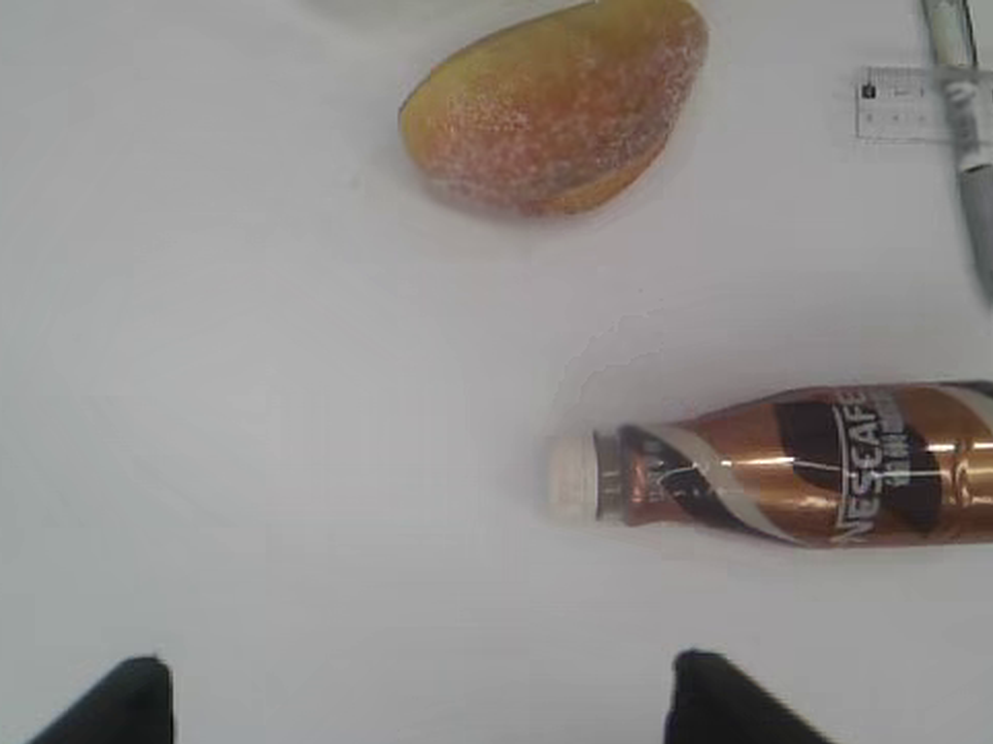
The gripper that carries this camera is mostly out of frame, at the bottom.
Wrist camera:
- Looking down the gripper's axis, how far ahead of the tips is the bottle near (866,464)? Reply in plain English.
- Along where the gripper points, the separation between its tips and the bottle near (866,464) is 21.6 centimetres.
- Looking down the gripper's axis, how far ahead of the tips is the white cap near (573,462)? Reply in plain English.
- Along where the gripper points, the separation between its tips and the white cap near (573,462) is 23.4 centimetres.
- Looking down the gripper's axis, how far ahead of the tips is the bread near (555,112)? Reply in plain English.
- Along where the gripper points, the separation between its tips and the bread near (555,112) is 26.2 centimetres.
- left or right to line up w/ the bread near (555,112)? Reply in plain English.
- To bring the tool in line with the bread near (555,112), nudge it right.
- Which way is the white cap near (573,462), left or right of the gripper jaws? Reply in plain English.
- The lateral correction needed for the white cap near (573,462) is to the right.
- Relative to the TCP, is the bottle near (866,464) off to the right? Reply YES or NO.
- YES
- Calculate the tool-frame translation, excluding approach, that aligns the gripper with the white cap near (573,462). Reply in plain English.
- To line the gripper up with the white cap near (573,462) in its own frame, it should move 5.8 centimetres right and 5.7 centimetres down.
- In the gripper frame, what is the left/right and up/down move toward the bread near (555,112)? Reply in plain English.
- To line the gripper up with the bread near (555,112) in its own frame, it should move 4.8 centimetres right and 5.9 centimetres up.
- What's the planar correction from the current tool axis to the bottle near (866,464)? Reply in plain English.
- Aligning the claw with the bottle near (866,464) in the end effector's frame takes 15.1 centimetres right and 5.0 centimetres down.
